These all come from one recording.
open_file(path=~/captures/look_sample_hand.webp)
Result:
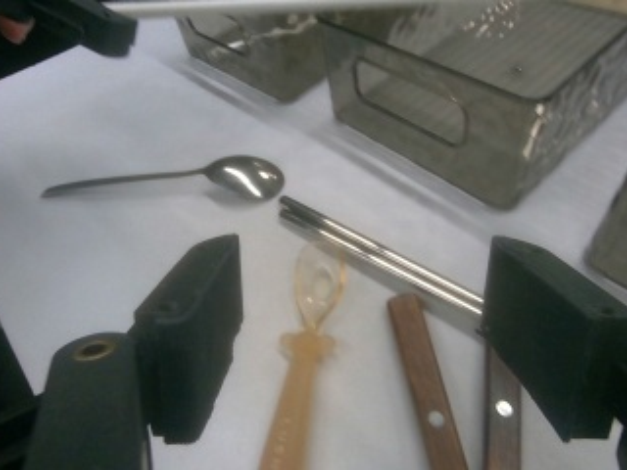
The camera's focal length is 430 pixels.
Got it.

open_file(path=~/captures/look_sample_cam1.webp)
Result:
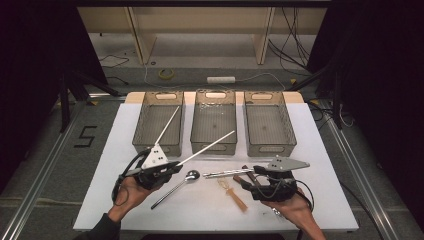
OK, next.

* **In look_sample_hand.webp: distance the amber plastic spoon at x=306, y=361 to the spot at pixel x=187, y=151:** 197 mm
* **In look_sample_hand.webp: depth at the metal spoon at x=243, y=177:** 285 mm
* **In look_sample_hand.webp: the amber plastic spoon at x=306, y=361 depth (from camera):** 196 mm
